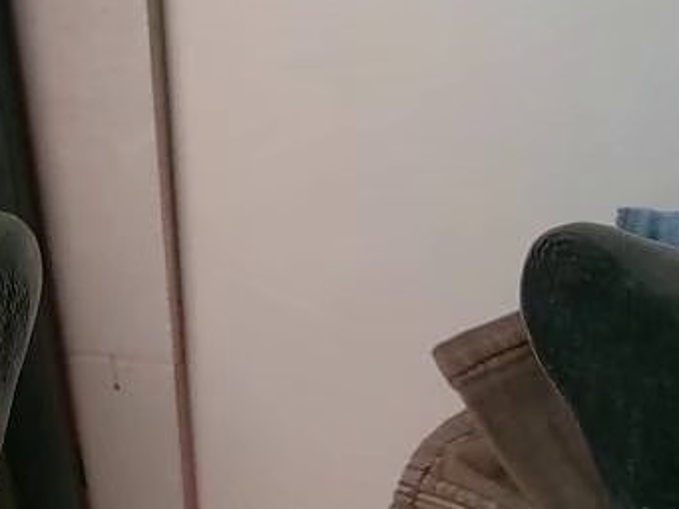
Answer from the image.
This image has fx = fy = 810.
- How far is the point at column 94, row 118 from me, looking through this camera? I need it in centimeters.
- 49.2 cm
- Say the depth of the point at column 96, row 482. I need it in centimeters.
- 66.0 cm
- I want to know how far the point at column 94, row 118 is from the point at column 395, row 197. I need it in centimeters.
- 19.4 cm
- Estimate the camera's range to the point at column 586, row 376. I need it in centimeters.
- 9.2 cm
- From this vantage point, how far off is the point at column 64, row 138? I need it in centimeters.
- 50.1 cm
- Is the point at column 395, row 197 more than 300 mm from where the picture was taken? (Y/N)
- Y
